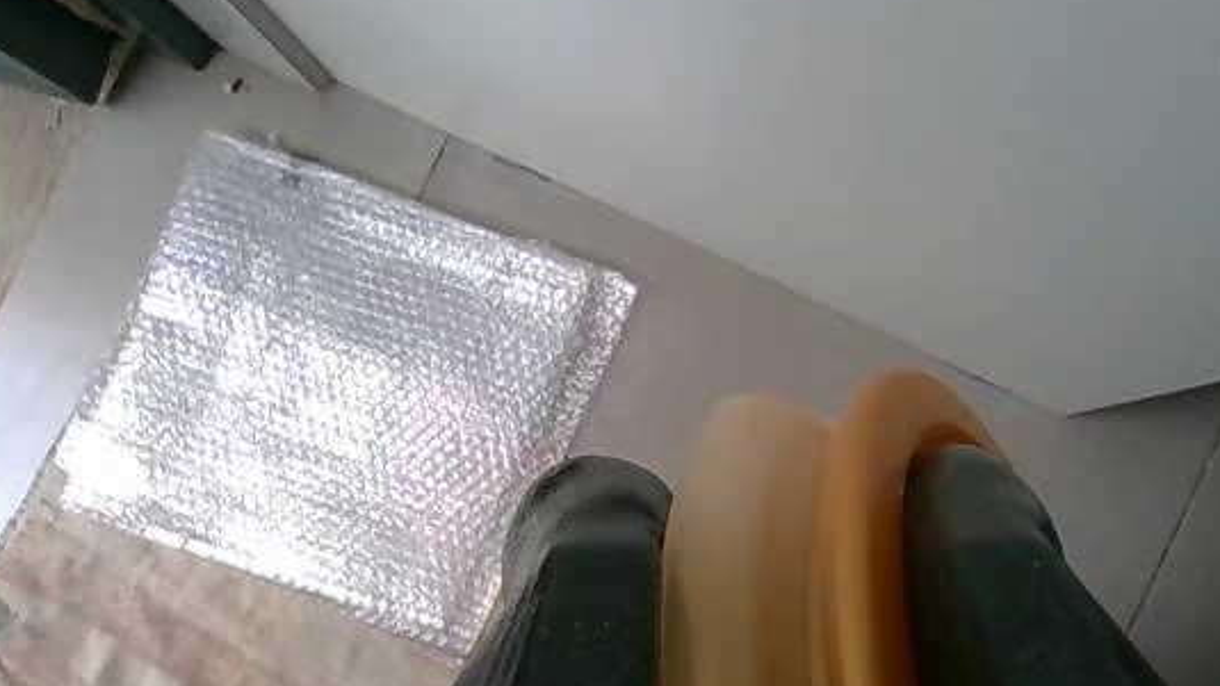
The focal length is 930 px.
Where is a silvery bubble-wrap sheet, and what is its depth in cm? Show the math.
Pixel: (350, 368)
Edge pixels: (267, 576), (411, 204)
Size in the image = sqrt((411 - 267)^2 + (576 - 204)^2) = 399 px
True size: about 28.1 cm
Depth = focal length * true size / size in the image = 930 * 28.1 / 399 = 65.5 cm
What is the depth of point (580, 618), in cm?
6.6
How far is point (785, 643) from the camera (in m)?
0.071
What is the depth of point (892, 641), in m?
0.070
